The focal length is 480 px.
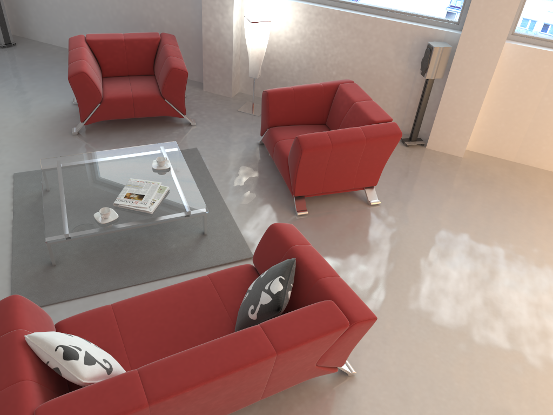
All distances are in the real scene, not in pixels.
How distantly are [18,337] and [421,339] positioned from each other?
2.42 m

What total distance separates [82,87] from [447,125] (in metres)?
3.74

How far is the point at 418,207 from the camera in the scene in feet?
14.5

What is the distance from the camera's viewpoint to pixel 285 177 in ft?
14.0

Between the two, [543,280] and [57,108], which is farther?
[57,108]

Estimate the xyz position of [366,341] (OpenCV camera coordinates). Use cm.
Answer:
(60, 89, 319)

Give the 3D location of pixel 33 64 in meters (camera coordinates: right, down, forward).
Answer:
(-3.18, -1.87, 6.27)

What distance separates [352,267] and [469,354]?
102cm

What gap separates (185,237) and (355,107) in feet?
6.32

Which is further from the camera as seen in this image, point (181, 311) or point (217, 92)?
point (217, 92)

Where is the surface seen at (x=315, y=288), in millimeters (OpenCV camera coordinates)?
(211, 443, 2612)

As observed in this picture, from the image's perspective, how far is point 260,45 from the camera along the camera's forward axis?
5.18 m

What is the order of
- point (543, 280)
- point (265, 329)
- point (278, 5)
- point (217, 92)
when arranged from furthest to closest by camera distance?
point (217, 92) > point (278, 5) > point (543, 280) > point (265, 329)

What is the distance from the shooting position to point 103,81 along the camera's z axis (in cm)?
517

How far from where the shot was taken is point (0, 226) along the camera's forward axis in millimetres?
3791

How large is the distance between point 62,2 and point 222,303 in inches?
215

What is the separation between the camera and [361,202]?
441cm

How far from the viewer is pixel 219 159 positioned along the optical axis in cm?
481

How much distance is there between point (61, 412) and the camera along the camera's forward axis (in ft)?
6.25

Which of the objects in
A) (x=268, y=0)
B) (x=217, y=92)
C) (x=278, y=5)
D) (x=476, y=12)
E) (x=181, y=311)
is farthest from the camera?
(x=217, y=92)

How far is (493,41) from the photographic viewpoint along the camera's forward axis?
4473mm

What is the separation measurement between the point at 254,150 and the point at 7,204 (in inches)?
91.3

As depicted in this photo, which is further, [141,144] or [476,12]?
[141,144]
